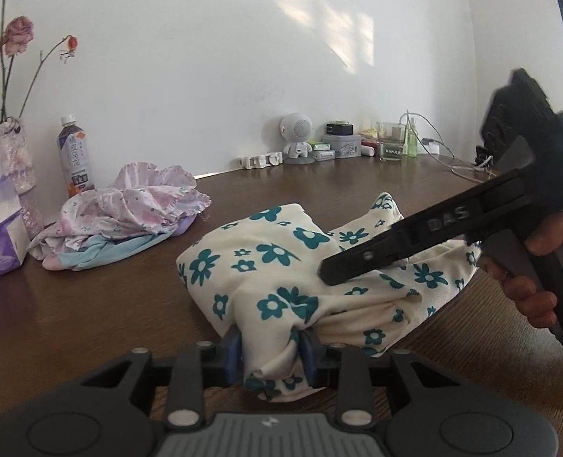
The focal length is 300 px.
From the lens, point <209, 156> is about 0.68 meters away.
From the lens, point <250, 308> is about 0.15 meters away.
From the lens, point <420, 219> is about 0.14 meters away.
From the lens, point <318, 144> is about 0.77 meters away.
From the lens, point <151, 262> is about 0.31 meters away.
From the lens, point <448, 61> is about 1.05 meters away.
